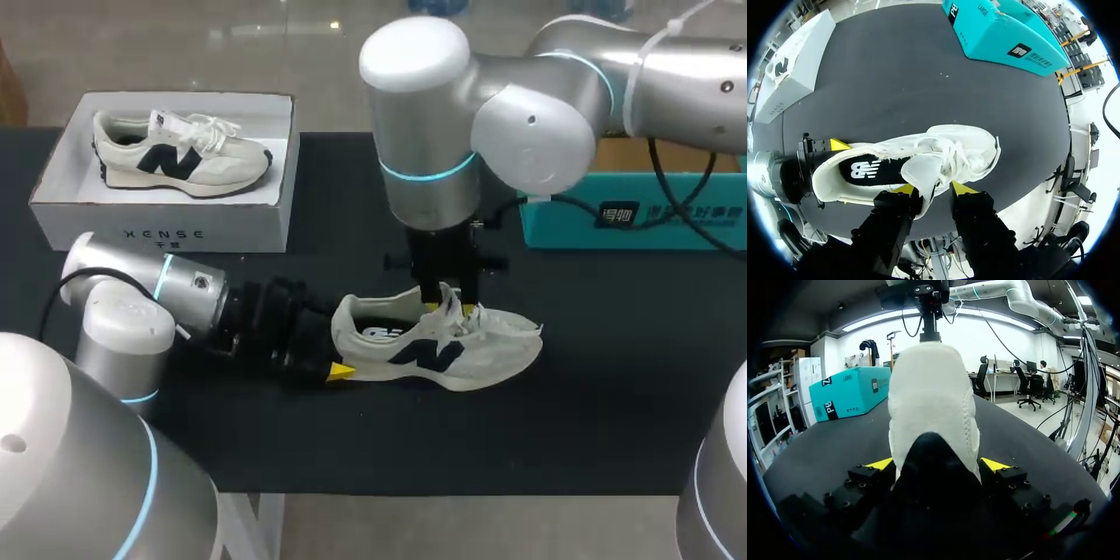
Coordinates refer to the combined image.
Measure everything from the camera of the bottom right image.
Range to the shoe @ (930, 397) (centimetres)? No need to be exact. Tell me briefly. The camera sees the shoe @ (930, 397) at a depth of 6 centimeters.
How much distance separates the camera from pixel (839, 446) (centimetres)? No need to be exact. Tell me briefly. From the viewpoint of this photo, pixel (839, 446) is 18 centimeters away.
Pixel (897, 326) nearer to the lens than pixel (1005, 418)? no
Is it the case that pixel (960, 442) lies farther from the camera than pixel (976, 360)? no
